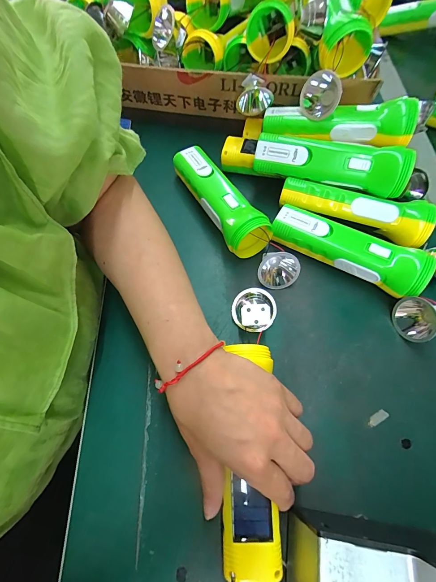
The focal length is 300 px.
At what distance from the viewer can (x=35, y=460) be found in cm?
23.0

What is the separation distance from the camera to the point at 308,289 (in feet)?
1.102

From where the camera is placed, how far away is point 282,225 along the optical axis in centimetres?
33.9

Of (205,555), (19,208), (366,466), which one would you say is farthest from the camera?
(366,466)

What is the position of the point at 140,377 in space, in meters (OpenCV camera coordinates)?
(-0.082, 0.092, 0.311)

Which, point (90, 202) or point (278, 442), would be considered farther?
point (90, 202)

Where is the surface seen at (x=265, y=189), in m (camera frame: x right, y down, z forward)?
(0.062, -0.135, 0.397)

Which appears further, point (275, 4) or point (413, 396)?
point (275, 4)

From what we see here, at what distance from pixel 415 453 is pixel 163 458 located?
226 mm

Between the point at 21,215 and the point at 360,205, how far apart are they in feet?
1.070

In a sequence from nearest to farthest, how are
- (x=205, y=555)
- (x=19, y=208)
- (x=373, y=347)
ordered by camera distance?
(x=19, y=208) → (x=205, y=555) → (x=373, y=347)

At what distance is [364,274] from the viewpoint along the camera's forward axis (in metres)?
0.321

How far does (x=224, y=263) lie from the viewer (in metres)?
0.347

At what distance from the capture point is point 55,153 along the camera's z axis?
0.165m

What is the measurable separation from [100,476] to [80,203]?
24.6 centimetres

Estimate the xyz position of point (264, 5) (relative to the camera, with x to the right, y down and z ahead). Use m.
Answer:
(0.055, -0.337, 0.356)

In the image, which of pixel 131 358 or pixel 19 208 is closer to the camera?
pixel 19 208

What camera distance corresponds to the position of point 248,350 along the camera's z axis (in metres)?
0.249

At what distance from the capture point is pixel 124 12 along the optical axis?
385 millimetres

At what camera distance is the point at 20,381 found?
0.194 meters

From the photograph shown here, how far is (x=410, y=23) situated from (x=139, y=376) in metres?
0.861
